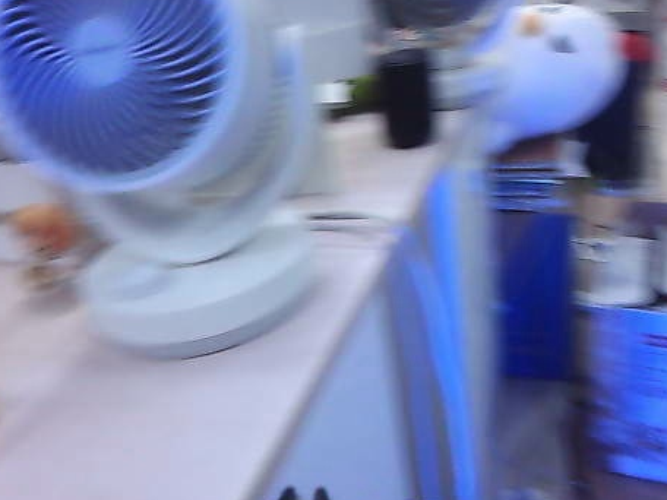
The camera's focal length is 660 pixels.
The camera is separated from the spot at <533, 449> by 143.0 centimetres.
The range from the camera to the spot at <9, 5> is 47.7 centimetres.
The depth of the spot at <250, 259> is 57.9 centimetres.
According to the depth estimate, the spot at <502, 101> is 133.5 centimetres from the camera.
